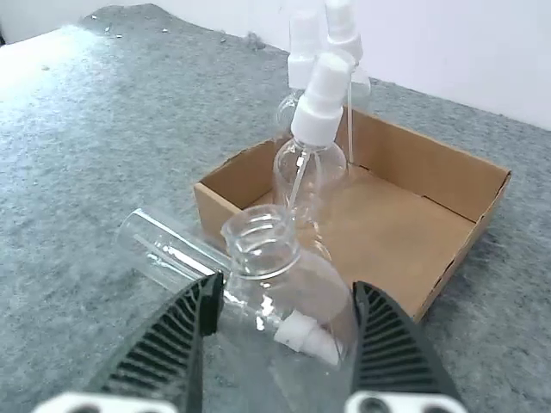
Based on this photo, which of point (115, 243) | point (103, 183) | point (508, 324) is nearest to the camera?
point (508, 324)

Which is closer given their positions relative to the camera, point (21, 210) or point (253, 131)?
point (21, 210)

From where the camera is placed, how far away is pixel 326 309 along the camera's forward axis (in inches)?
4.57

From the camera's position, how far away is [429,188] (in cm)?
30.4

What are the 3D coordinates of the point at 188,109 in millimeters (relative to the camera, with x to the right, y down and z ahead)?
(-104, -106, 423)

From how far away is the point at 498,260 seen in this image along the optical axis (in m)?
0.28

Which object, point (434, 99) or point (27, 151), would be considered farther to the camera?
point (434, 99)

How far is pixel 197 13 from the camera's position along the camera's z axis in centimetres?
59.2

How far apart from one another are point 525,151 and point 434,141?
0.15 metres

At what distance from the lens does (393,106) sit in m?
0.43

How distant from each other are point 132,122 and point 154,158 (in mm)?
71

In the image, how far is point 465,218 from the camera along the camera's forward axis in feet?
0.97

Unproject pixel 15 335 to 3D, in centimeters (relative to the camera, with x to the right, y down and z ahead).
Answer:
(-16.2, 7.8, 23.3)

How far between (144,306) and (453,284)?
0.20 m

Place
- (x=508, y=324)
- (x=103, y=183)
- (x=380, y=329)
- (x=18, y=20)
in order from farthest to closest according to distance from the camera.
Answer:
(x=18, y=20) → (x=103, y=183) → (x=508, y=324) → (x=380, y=329)

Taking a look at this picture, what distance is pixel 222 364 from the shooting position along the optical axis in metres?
0.22

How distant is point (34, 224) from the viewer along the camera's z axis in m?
0.30

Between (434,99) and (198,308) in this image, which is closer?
(198,308)

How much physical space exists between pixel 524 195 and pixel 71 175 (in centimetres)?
38.7

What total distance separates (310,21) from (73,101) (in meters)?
0.33

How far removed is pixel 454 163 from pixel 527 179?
110mm

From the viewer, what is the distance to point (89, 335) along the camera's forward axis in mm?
235

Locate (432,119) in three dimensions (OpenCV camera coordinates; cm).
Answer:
(15.7, -9.3, 41.0)
